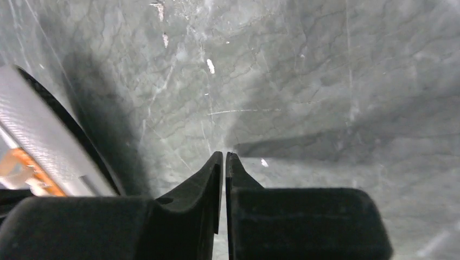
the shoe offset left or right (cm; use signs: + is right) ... -11.4
